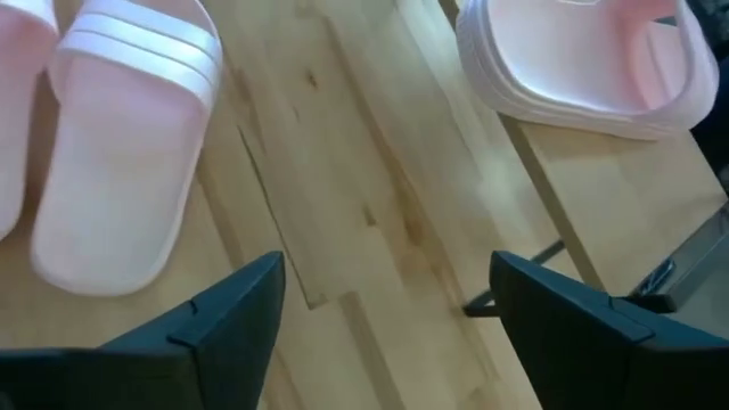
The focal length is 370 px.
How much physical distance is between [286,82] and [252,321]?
30.5 centimetres

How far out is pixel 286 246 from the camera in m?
0.304

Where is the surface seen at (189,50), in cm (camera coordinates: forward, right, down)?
(26.4, -12.4, -11.1)

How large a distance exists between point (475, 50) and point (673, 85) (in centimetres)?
15.4

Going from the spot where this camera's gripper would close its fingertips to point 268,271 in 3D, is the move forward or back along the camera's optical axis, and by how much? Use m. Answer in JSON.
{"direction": "back", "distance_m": 0.022}

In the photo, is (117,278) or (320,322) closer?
(117,278)

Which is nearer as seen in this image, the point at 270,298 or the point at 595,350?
the point at 595,350

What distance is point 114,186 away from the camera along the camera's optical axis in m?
0.253

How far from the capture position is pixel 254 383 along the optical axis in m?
0.083

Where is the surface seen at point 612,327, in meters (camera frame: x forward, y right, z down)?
(0.065, 0.044, 0.021)

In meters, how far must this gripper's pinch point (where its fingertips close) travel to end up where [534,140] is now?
0.174

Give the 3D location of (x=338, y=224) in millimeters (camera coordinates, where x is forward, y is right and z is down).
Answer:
(328, -22, 16)

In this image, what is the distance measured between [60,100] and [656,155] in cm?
43.8

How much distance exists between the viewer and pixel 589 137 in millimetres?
262

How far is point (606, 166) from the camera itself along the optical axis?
261 mm

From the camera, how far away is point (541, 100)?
0.702 ft

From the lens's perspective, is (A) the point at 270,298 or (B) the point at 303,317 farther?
(B) the point at 303,317

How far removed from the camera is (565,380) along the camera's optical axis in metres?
0.076

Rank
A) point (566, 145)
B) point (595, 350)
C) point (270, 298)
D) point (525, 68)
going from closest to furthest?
point (595, 350)
point (270, 298)
point (525, 68)
point (566, 145)

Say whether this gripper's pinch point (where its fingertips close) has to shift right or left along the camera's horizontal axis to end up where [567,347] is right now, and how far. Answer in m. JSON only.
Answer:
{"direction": "right", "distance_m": 0.031}

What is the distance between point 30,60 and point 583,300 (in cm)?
32.7

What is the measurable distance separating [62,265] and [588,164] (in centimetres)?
35.2

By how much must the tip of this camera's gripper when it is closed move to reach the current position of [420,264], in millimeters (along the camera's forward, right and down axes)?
(241, 44, 37)

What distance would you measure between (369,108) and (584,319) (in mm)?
329

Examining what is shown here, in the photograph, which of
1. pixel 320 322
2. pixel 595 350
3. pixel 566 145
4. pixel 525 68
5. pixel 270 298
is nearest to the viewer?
pixel 595 350

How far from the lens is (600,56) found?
252 mm

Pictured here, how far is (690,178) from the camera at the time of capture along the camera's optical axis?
0.302 meters
